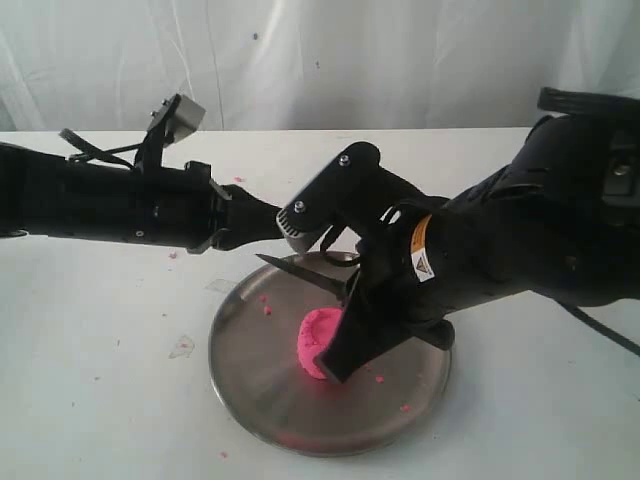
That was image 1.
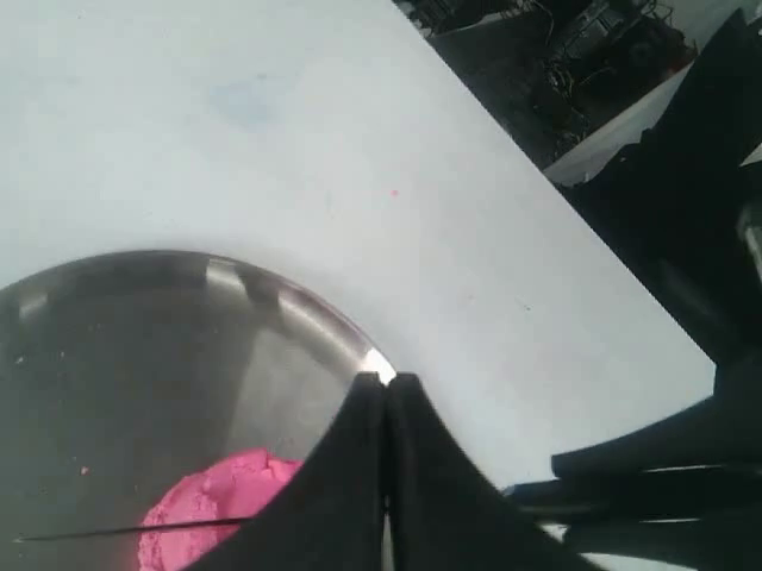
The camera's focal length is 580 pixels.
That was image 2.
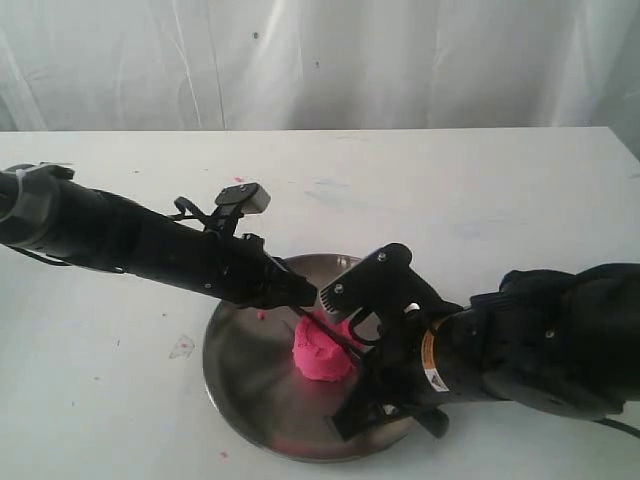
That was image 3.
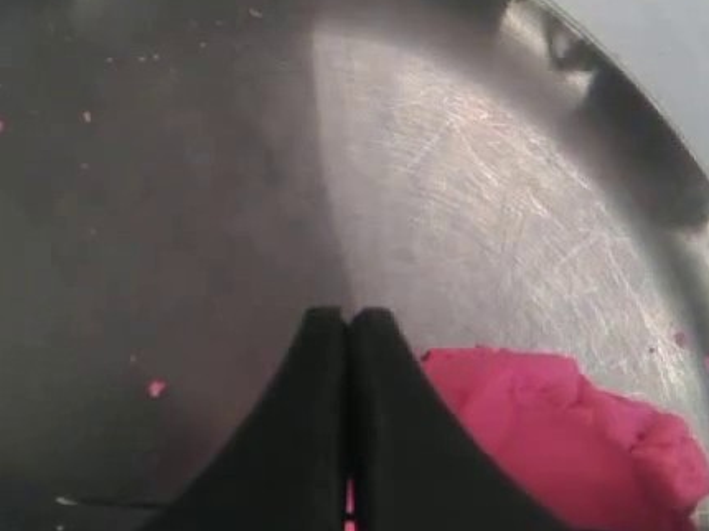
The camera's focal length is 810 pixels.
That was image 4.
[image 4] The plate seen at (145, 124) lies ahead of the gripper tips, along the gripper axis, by 0.04 metres.
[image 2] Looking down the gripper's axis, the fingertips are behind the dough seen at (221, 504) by 0.07 metres.
